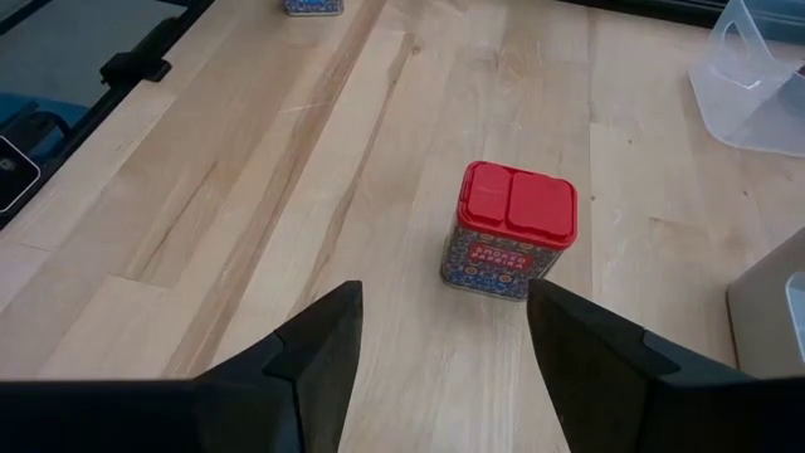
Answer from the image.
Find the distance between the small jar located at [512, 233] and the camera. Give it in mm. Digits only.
219
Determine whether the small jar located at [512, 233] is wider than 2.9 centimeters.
yes
